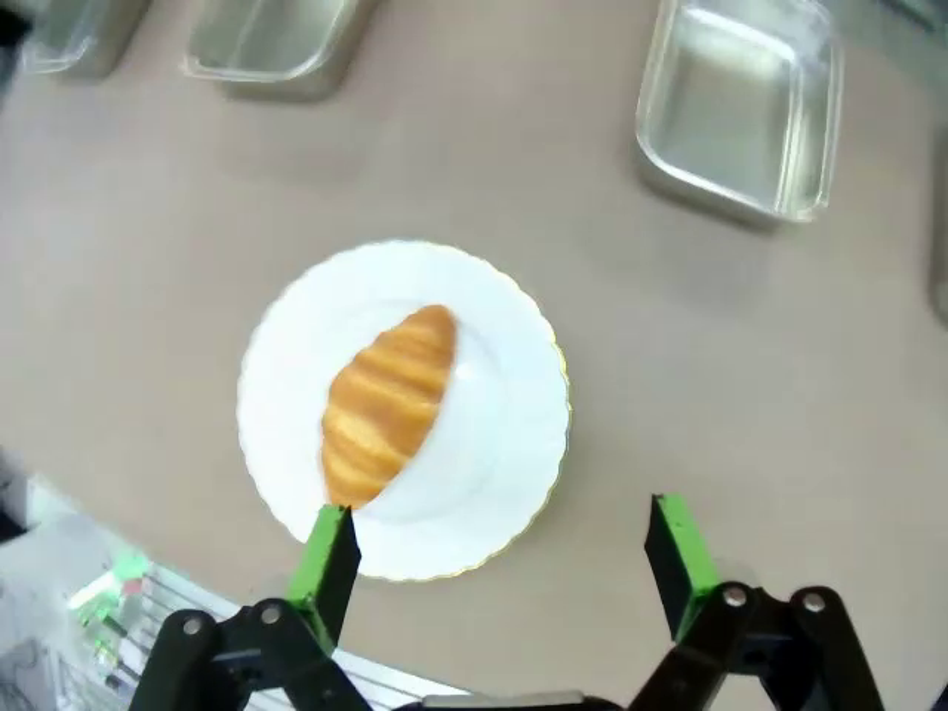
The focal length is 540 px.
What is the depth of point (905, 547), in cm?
31.4
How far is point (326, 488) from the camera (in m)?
0.349
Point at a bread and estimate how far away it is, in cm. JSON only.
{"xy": [390, 402], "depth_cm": 30.9}
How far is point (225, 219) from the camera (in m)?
0.365
